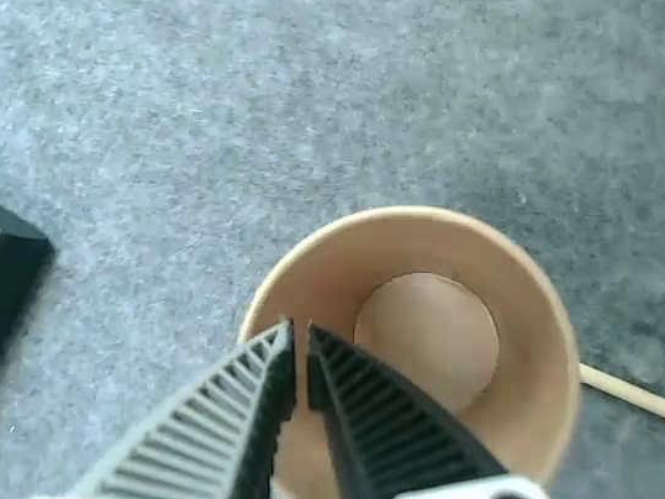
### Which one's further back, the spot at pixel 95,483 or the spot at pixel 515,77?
the spot at pixel 515,77

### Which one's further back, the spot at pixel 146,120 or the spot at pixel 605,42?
the spot at pixel 146,120

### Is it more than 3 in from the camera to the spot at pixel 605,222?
yes

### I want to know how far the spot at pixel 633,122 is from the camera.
7.3 in

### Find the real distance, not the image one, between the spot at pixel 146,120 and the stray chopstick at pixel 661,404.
8.5 in

